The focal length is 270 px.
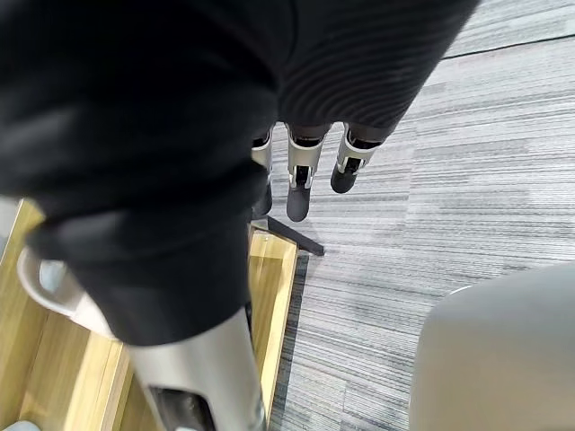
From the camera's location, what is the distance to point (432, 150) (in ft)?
1.97

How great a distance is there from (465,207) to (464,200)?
0.049 ft

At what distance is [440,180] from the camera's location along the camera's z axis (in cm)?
57.6

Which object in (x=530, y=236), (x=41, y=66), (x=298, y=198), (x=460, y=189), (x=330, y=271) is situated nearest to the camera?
(x=41, y=66)

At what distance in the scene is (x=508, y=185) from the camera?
0.51m

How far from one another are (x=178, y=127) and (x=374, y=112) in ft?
0.21

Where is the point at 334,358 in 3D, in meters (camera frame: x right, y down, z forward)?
(0.121, 0.294, 0.607)

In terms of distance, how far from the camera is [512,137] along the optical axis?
52.4 cm

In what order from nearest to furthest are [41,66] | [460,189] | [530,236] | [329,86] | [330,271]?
[41,66] → [329,86] → [530,236] → [460,189] → [330,271]

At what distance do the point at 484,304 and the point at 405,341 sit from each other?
0.50 metres

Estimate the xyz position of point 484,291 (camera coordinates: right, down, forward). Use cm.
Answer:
(8.8, 2.7, 11.6)

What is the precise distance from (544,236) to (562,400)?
1.726 feet

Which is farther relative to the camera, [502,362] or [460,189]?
[460,189]

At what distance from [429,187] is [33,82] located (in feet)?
2.16

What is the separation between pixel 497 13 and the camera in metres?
0.59

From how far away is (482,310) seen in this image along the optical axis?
10.9cm

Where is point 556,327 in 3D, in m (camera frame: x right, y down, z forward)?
(0.096, 0.035, 0.092)

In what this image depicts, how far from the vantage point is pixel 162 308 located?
53 mm

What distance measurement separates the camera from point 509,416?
0.09m

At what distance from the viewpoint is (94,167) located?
4.0cm

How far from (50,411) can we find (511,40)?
1.05 metres

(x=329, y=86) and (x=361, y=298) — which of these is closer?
(x=329, y=86)

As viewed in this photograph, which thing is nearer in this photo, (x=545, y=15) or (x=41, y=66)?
(x=41, y=66)
